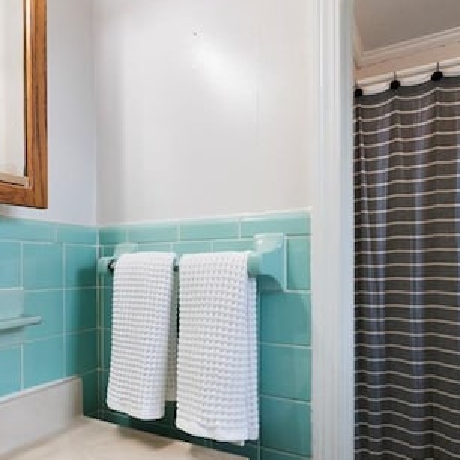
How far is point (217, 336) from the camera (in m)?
0.70
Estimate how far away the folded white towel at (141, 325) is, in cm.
78.4
